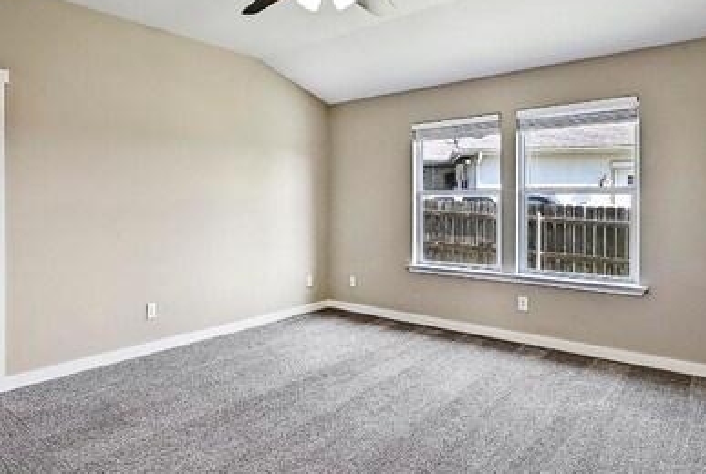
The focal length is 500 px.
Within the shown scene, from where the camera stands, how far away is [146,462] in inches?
98.4

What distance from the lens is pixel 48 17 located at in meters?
3.33

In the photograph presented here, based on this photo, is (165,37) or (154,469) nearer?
(154,469)

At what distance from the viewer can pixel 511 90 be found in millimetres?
4804

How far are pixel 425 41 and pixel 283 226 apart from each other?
7.91 ft

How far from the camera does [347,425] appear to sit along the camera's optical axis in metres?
3.03

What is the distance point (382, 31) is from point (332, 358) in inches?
111

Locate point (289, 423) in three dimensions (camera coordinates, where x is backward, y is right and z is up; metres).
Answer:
(-3.02, -0.39, -1.08)

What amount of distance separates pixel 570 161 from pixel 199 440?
3768mm

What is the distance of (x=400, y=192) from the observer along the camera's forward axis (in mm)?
5586

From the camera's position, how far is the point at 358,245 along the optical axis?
594 cm

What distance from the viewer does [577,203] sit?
15.4 feet

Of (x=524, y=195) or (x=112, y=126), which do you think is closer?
(x=112, y=126)

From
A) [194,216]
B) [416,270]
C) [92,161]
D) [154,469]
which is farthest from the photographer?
[416,270]

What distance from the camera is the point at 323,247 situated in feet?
20.1

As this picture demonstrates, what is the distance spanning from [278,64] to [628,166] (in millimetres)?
3374

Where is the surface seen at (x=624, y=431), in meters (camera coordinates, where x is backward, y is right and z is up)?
(-3.14, 1.49, -1.07)

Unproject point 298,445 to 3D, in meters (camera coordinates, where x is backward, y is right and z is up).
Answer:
(-2.76, -0.31, -1.10)

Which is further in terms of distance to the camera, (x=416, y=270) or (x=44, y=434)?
(x=416, y=270)

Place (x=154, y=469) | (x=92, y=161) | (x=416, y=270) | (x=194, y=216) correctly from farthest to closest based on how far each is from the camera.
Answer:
(x=416, y=270) → (x=194, y=216) → (x=92, y=161) → (x=154, y=469)

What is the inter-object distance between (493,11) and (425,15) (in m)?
0.51

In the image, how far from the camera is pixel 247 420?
3.03 meters

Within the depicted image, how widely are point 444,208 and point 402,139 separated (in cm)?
87
